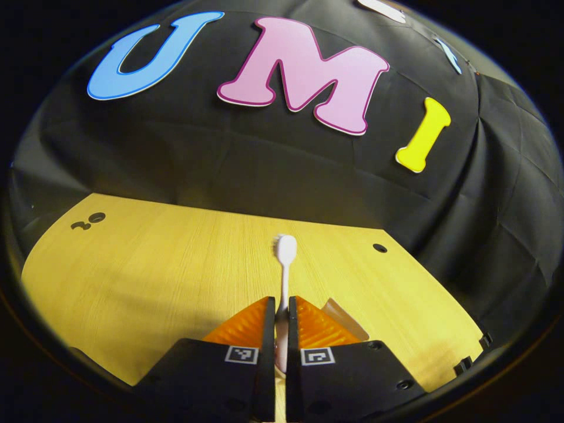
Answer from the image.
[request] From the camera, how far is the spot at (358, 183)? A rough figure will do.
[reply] 50 centimetres.
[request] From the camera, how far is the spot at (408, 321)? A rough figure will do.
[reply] 25 centimetres.
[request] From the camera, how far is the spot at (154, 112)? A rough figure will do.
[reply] 29 centimetres.
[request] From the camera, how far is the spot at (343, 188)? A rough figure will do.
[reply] 51 centimetres.
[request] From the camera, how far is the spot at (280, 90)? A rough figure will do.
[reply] 32 centimetres.
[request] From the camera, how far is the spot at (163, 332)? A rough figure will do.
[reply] 16 centimetres.
